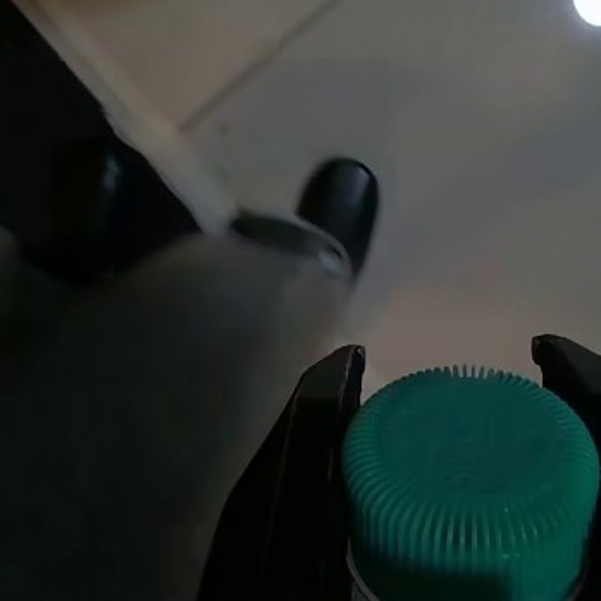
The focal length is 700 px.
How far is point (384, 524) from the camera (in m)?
0.07
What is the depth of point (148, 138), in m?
0.61
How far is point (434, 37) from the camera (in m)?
0.60
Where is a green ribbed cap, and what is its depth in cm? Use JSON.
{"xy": [470, 501], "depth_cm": 6.8}
